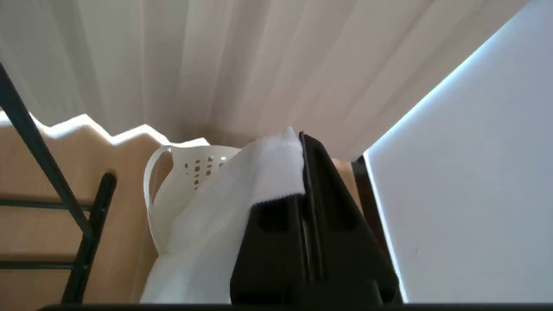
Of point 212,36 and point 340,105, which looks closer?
point 212,36

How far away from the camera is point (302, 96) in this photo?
89.0 cm

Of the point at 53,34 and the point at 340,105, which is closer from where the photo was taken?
the point at 53,34

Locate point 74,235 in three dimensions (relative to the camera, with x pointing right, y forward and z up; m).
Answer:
(-0.562, 0.768, -0.223)

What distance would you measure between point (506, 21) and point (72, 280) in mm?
1272

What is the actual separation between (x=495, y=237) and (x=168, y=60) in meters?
0.97

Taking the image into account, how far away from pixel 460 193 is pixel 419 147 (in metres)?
0.20

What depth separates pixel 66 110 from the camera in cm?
89.5

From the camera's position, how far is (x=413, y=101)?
912 mm

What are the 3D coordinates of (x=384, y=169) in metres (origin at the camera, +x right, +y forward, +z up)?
(0.422, 1.072, -0.053)

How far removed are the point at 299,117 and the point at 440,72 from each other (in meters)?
0.45

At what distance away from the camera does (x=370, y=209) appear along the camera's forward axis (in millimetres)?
1121

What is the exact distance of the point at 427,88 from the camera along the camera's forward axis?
34.11 inches

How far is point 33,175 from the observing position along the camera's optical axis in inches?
31.77

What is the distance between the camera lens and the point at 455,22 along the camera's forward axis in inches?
26.74

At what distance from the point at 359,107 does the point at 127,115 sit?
0.79 meters

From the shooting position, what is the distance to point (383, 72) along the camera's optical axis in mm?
812

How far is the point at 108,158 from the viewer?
0.91 meters

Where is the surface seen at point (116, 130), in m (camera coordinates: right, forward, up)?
(-0.556, 0.964, 0.090)

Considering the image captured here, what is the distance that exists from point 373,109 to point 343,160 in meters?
0.32
